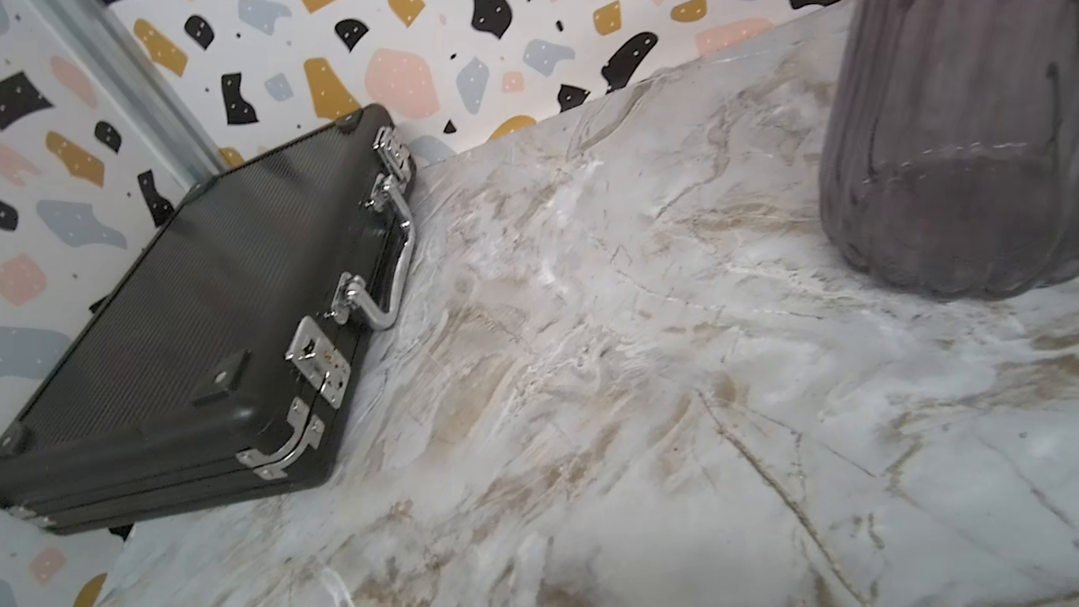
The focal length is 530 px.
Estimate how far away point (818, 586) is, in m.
0.163
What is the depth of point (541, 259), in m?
0.319
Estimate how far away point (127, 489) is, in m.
0.275
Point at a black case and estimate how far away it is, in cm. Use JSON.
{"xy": [189, 410], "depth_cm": 24.4}
